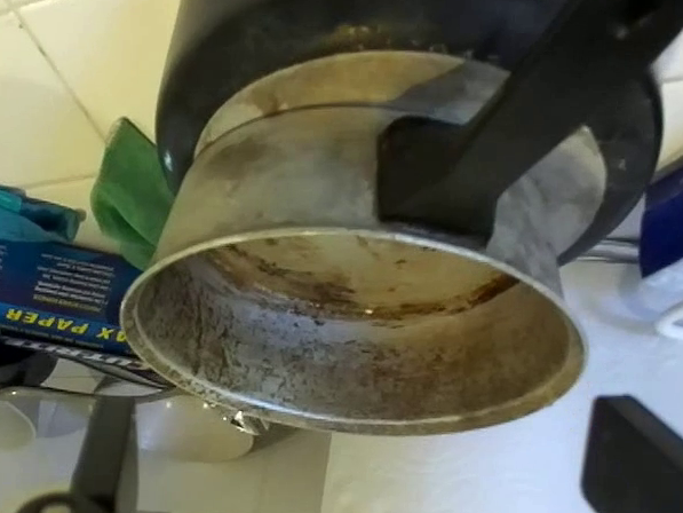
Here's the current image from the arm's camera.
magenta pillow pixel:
Not visible.
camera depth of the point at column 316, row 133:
10.2 in.
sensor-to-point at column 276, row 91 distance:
10.7 in.
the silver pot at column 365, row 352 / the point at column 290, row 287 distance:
1.8 in.
